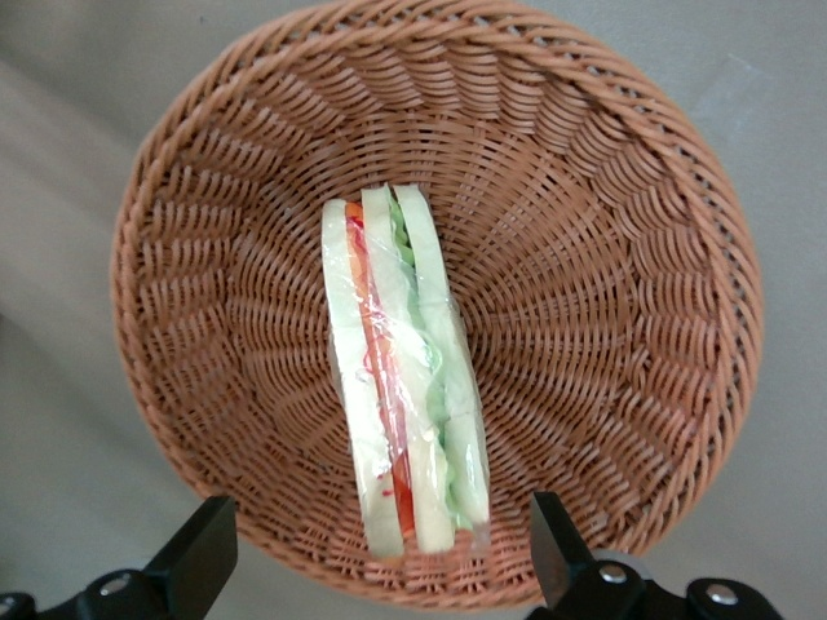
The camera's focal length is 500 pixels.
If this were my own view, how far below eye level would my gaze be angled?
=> 70°
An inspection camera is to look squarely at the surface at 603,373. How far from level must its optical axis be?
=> 88°
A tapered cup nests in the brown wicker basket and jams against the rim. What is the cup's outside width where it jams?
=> 27.5 cm
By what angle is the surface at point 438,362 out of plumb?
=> 40°
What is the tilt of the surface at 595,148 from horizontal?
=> 65°
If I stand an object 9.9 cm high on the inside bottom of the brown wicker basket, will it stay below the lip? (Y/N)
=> N
